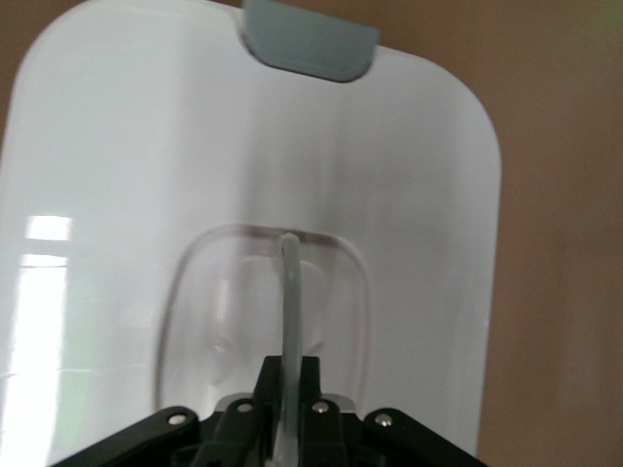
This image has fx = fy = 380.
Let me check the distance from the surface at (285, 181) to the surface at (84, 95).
Around 12.5cm, point to point.
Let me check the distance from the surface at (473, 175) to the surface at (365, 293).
Around 13.7cm, point to point.
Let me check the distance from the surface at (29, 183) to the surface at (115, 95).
Around 6.6cm, point to point.
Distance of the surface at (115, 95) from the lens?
The depth is 21.5cm.
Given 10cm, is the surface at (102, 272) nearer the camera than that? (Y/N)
N
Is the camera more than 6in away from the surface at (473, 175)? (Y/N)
Y
